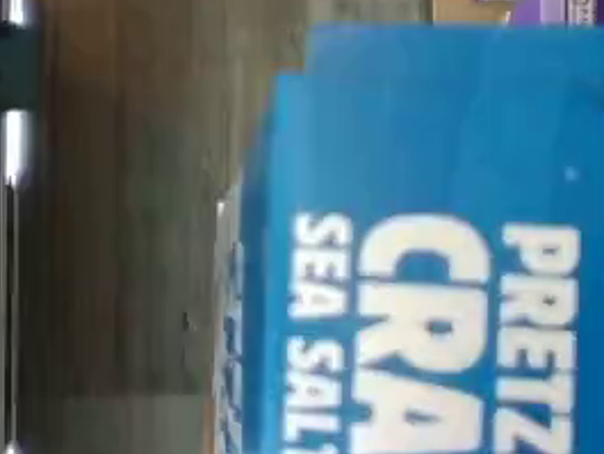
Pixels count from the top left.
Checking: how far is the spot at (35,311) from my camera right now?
roughly 965 millimeters
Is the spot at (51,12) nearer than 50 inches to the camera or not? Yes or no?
yes
